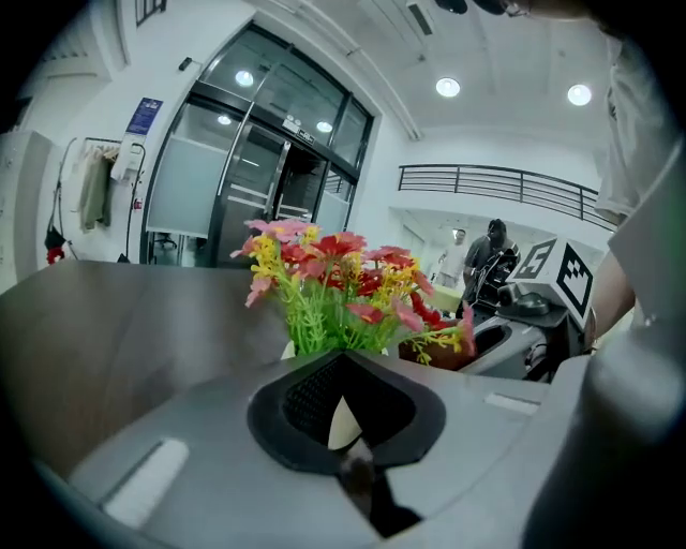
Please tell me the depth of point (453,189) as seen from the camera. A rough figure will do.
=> Estimated at 309 cm.
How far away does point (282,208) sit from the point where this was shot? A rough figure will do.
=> Approximately 242 cm.
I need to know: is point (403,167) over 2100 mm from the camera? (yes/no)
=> Yes.
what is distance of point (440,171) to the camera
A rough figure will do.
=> Around 326 cm.
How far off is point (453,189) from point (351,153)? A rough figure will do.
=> The distance is about 248 cm.
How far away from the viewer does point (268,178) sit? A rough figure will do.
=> That's 211 cm.
